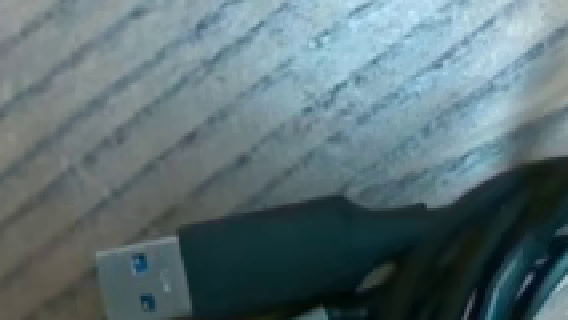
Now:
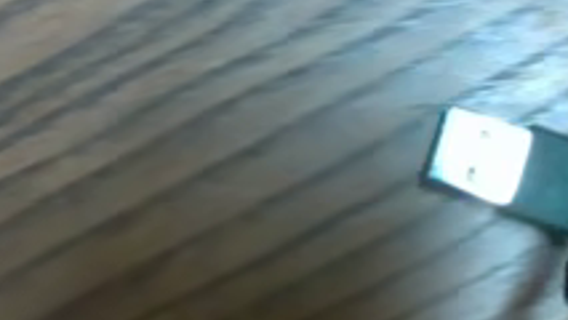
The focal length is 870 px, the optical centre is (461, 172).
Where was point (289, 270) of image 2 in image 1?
out of view
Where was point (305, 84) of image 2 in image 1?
out of view
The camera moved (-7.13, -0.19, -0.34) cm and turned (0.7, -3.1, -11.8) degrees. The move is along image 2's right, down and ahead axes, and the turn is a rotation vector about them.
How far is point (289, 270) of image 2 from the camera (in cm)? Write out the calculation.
In image 1: out of view, so can't triangulate
Depth by eye ≈ 13.0 cm
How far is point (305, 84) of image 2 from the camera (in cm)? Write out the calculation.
In image 1: out of view, so can't triangulate
Depth by eye ≈ 13.1 cm
